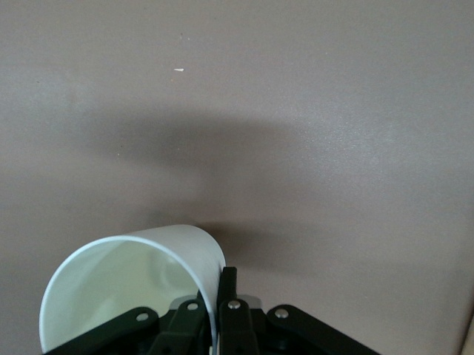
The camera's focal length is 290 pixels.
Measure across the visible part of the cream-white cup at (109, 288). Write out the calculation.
True size: about 7.3 cm
Edges: (47, 288), (217, 288)
Size in pixels = 217 - 47 = 170 px
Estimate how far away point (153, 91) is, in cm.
19.5
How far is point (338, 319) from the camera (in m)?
0.202
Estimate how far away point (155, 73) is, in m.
0.193
